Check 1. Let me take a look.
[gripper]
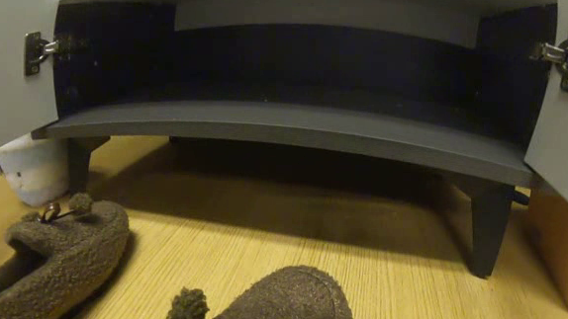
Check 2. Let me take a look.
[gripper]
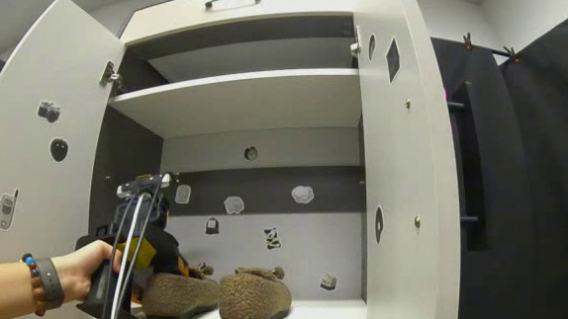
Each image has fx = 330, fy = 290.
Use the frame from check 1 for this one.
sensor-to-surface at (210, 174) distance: 40.9 cm
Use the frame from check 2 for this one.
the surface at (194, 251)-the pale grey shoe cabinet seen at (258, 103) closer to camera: the pale grey shoe cabinet seen at (258, 103)
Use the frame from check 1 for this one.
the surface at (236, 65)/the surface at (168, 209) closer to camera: the surface at (168, 209)
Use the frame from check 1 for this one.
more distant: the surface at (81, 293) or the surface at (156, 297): the surface at (156, 297)
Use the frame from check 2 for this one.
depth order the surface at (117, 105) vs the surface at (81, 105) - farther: the surface at (117, 105)
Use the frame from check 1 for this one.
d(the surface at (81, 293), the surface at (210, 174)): 25.1 cm
